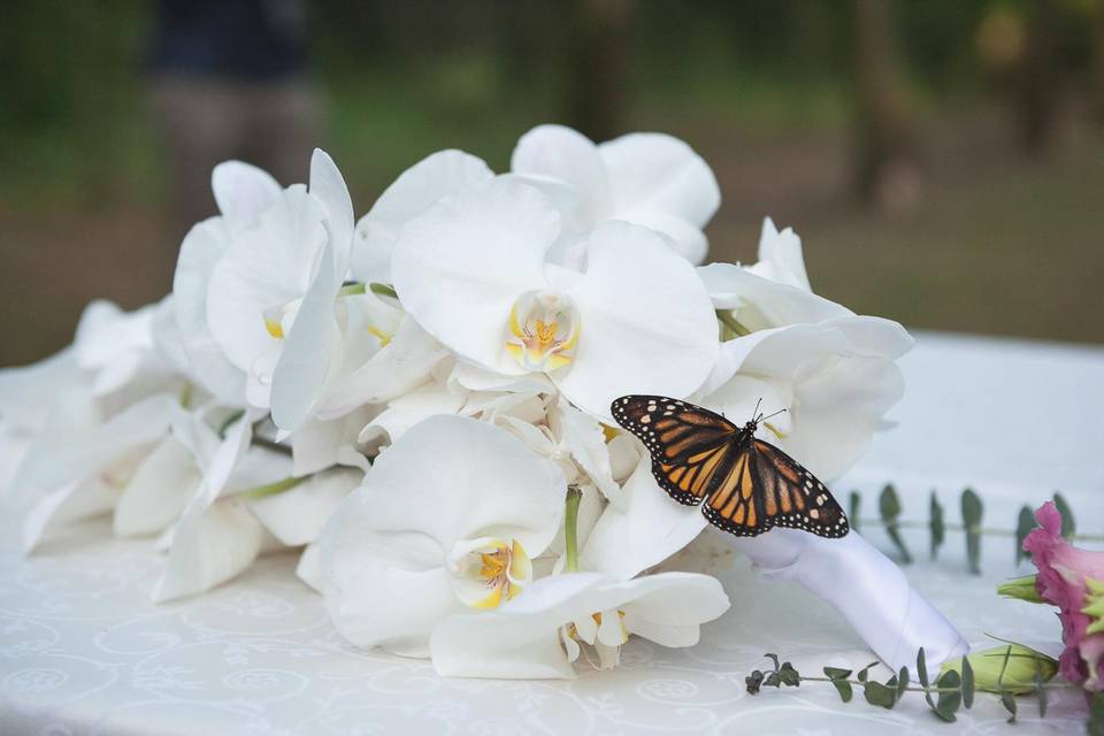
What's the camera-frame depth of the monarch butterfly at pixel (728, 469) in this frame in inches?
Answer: Somewhere near 23.3 inches.
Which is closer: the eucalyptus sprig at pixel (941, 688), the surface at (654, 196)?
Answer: The eucalyptus sprig at pixel (941, 688) is closest.
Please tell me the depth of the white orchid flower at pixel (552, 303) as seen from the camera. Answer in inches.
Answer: Looks like 24.7 inches.
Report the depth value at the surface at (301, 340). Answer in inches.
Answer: Its depth is about 23.8 inches.
